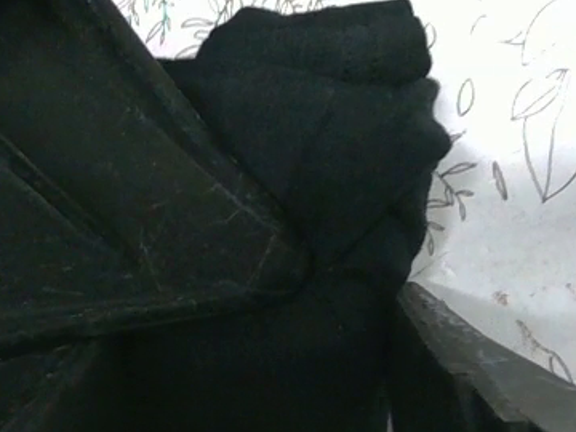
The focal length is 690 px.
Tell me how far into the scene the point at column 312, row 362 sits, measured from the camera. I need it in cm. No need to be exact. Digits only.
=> 12
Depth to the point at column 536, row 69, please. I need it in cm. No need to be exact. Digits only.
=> 14
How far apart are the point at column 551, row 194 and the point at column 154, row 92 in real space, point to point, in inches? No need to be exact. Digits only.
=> 3
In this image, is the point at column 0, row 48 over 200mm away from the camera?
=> no
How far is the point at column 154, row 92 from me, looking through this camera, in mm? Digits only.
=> 100
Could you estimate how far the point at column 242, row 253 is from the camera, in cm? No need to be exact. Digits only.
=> 11
